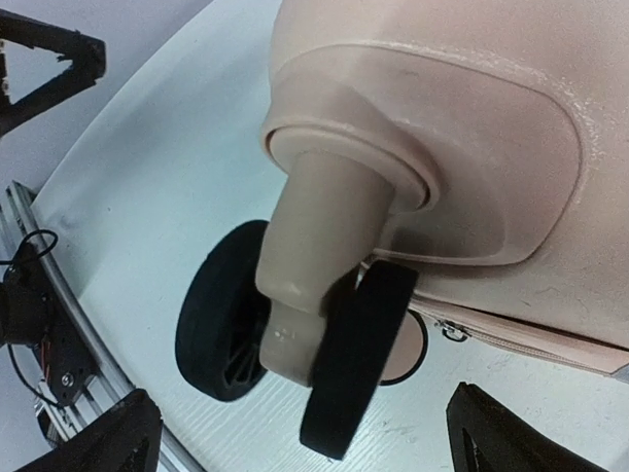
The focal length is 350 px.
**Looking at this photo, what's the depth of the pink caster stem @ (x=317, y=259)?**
The depth is 7.0cm.

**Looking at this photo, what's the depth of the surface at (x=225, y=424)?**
The depth is 25.8cm.

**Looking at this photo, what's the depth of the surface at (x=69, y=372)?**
The depth is 27.6cm.

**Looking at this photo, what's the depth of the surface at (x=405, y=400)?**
The depth is 23.9cm.

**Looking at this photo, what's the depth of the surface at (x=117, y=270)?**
The depth is 31.6cm.

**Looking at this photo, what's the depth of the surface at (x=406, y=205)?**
The depth is 7.8cm.

